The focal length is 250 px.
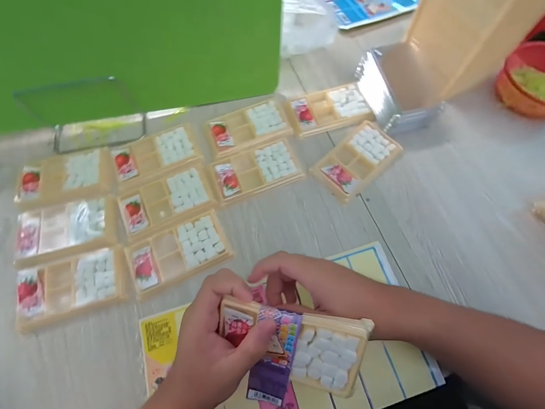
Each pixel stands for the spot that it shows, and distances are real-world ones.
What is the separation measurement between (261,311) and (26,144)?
1.632ft

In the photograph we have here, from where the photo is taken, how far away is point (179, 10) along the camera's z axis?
1.714 feet

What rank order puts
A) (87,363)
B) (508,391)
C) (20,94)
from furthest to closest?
(20,94), (87,363), (508,391)

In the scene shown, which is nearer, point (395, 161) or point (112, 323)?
point (112, 323)

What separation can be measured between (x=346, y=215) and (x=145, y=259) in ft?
0.954

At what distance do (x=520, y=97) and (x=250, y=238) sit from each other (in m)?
0.515

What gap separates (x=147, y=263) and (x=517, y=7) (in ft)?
1.910

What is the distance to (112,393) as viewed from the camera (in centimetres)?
29.8

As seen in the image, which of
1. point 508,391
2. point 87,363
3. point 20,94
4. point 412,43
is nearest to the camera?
point 508,391

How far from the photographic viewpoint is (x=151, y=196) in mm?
375

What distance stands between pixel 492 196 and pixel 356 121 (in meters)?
0.236

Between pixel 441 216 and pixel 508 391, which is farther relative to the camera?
pixel 441 216

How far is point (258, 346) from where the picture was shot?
0.205 m

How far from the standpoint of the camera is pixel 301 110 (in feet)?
1.394

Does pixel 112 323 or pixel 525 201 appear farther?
pixel 525 201

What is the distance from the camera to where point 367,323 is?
21.4 centimetres

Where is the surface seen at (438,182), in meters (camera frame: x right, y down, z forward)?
(0.258, -0.034, 0.388)

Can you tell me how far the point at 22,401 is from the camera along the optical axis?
0.984 feet

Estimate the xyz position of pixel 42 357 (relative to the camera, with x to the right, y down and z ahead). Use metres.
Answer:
(-0.288, 0.192, 0.312)

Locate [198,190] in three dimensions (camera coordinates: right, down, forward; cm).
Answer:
(-11.3, -2.1, 38.1)

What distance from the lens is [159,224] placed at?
14.10 inches

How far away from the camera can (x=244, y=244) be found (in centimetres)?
35.8

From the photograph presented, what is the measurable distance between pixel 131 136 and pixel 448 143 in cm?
53.5
